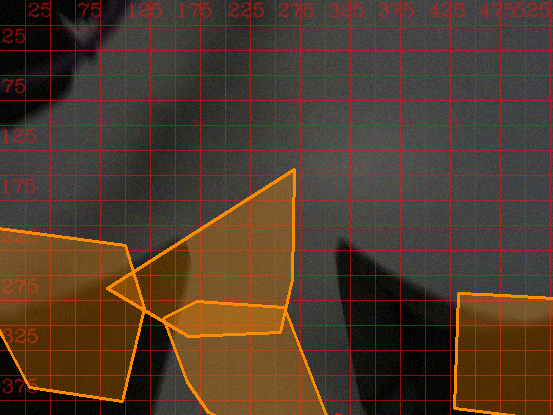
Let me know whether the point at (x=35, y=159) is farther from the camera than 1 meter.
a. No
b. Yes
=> a. No
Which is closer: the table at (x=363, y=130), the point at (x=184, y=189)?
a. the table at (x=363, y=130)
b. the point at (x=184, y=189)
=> a. the table at (x=363, y=130)
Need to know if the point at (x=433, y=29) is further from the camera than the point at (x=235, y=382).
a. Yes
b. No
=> b. No
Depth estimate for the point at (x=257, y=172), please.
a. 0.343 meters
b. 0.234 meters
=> a. 0.343 meters
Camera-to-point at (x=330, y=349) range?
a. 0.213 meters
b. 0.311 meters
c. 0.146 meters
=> b. 0.311 meters
